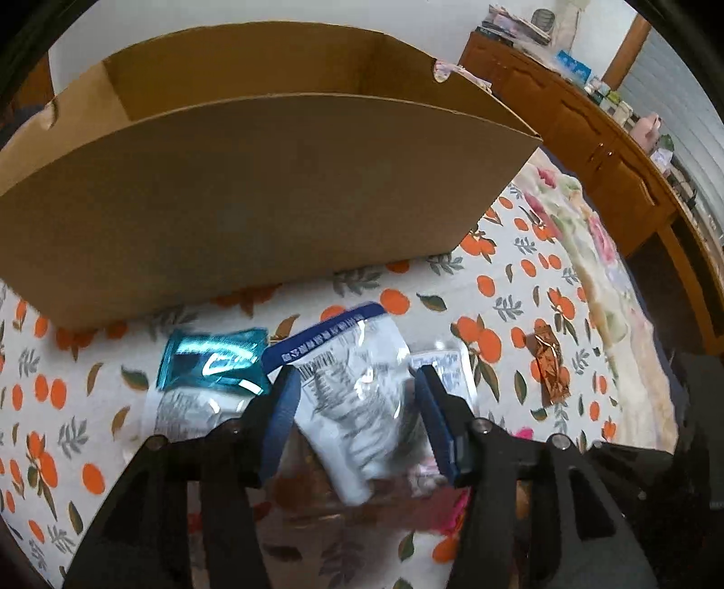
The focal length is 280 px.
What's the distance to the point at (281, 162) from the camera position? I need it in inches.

3.4 inches

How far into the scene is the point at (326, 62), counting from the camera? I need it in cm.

22.0 centimeters

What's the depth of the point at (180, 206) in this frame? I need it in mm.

82 millimeters

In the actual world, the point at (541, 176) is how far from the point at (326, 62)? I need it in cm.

42.9 centimeters

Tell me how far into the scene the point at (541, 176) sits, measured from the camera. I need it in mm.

410 millimeters

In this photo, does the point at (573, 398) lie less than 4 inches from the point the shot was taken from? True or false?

false

